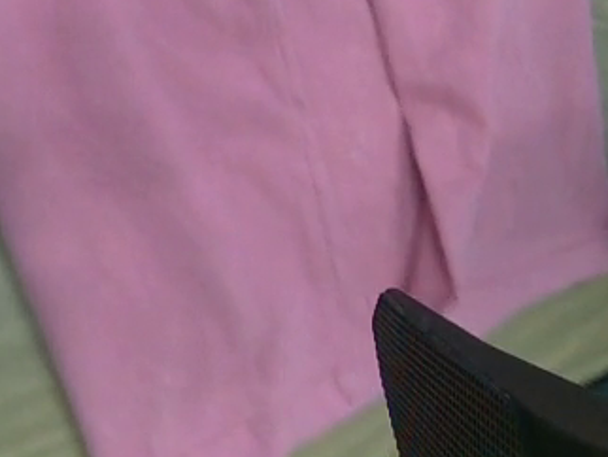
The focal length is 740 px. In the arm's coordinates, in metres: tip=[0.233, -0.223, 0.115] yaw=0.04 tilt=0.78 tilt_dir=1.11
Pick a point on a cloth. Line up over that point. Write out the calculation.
Cloth: at (253, 6)
Going straight down, the gripper lands at: (44, 215)
Offset right in the image: about 0.074 m
Offset up in the image: about 0.066 m
Image right, in the arm's axes = (cos(yaw), sin(yaw)) = (cos(0.04), sin(0.04)) = (0.999, 0.040)
Image up, in the arm's axes = (-sin(yaw), cos(yaw)) = (-0.040, 0.999)
Move = offset right * image right + offset up * image up = 0.074 * (0.999, 0.040) + 0.066 * (-0.040, 0.999) = (0.071, 0.069) m
New position = tip + move = (0.233, -0.223) + (0.071, 0.069) = (0.304, -0.154) m
Distance to move = sqrt(0.071^2 + 0.069^2) = 0.099 m
Already lined up (within 0.02 m)? 0.099 >= 0.02, so no
